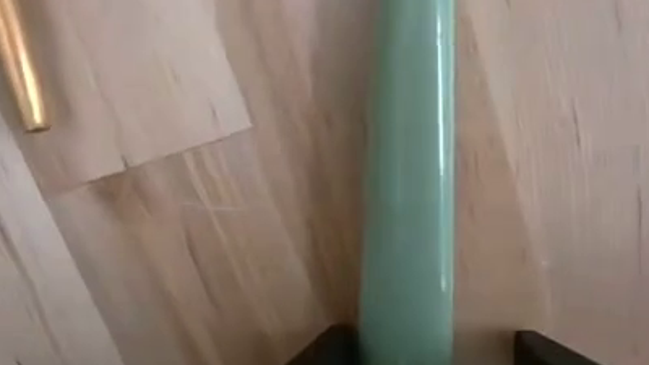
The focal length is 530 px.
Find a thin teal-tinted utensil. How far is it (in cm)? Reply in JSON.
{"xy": [409, 188], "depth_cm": 8.7}
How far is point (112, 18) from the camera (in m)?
0.083
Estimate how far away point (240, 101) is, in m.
0.087
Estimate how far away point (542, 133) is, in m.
0.090
